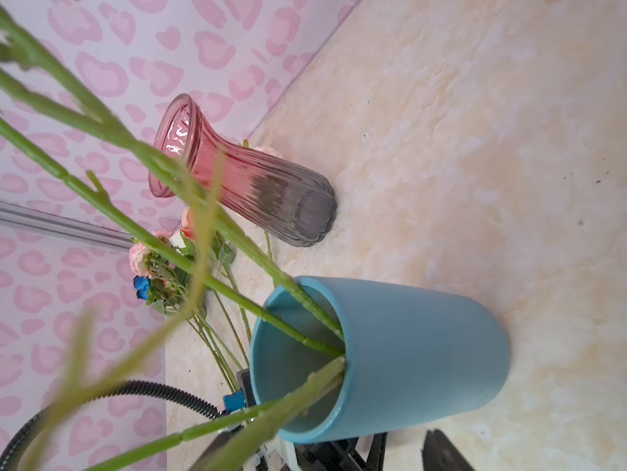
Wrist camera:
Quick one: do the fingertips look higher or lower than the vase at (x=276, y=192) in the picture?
lower
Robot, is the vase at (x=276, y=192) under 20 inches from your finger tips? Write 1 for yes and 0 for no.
1
